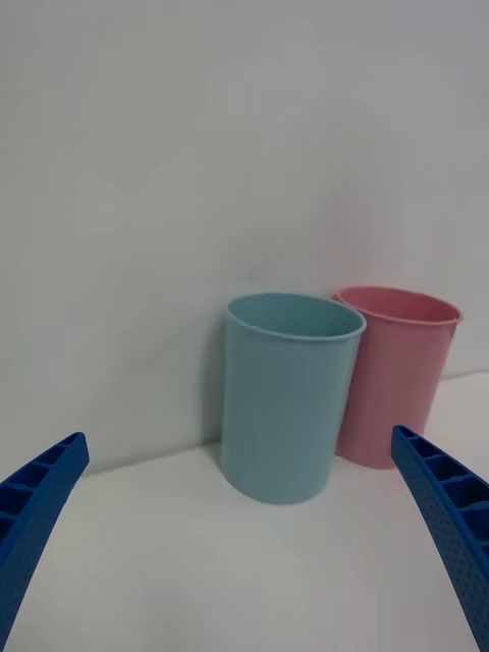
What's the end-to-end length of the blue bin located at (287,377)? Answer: about 10.4 inches
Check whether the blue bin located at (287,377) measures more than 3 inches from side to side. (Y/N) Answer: Y
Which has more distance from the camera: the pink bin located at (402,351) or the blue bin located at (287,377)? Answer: the pink bin
